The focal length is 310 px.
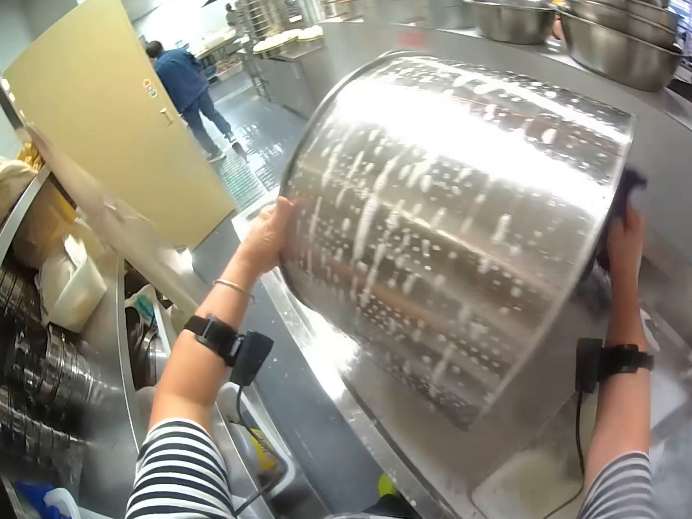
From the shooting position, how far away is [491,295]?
200 mm

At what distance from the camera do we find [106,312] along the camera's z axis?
0.660 meters

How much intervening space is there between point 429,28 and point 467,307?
0.758 m

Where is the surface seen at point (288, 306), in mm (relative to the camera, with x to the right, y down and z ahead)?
(-139, 113, 734)

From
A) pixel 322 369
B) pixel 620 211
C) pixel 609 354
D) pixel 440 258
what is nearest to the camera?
pixel 440 258

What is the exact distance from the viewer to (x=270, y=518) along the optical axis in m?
0.638

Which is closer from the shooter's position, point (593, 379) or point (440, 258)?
point (440, 258)

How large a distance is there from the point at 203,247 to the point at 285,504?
1726mm

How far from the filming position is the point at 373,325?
0.992 ft

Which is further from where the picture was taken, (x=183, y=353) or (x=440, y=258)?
(x=183, y=353)

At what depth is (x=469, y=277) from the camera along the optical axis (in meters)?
0.214

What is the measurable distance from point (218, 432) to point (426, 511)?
26.05 inches

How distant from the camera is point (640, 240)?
29.7 centimetres

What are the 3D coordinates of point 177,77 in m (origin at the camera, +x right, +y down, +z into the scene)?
(-1.538, -1.598, 2.138)

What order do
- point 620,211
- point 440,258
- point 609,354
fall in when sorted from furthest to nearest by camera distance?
point 620,211 > point 609,354 > point 440,258

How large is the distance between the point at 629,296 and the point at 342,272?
365 millimetres

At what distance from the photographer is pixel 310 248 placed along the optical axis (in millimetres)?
349

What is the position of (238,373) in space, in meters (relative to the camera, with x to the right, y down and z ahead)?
(-0.129, 0.133, 0.338)

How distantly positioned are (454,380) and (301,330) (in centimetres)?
49.8

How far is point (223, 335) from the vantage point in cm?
34.6

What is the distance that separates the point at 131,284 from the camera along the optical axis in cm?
120.2

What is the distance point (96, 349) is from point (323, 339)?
0.617 meters
